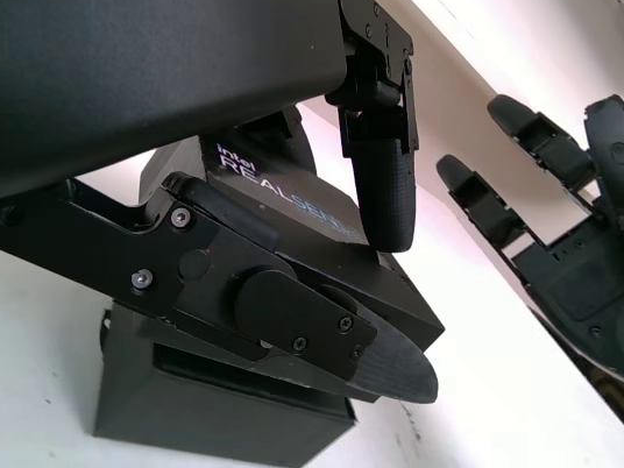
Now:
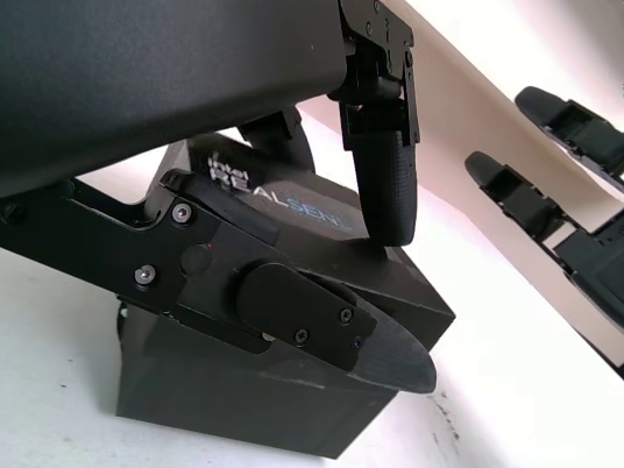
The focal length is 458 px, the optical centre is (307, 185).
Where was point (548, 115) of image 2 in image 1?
[518, 125]
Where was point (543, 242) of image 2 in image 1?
[502, 251]
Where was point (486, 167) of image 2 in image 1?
[456, 172]
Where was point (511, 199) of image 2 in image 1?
[476, 207]
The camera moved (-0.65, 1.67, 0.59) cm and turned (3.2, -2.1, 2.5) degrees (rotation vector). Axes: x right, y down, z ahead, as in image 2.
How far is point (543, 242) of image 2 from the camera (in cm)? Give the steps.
Same point in image 1: (502, 251)
Lens distortion: small
Without the rotation = (502, 251) rotated by (-3.2, 2.1, -2.5) degrees = (527, 269)
Parallax in y = 269 - 242 = 27 px
Pixels from centre = 269 - 185 = 84 px
Depth = (focal length * move down - pixels from centre * move ahead) / parallax = (458 * 1.67 - 84 * 0.59) / 27 = (764.86 - 49.56) / 27 = 715.3 / 27 = 26.5 cm
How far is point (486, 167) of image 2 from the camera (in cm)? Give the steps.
Same point in image 1: (456, 172)
Lens distortion: small
Without the rotation = (456, 172) rotated by (-3.2, 2.1, -2.5) degrees = (475, 191)
Parallax in y = 191 - 167 = 24 px
Pixels from centre = 191 - 185 = 6 px
Depth = (focal length * move down - pixels from centre * move ahead) / parallax = (458 * 1.67 - 6 * 0.59) / 24 = (764.86 - 3.54) / 24 = 761.32 / 24 = 31.7 cm
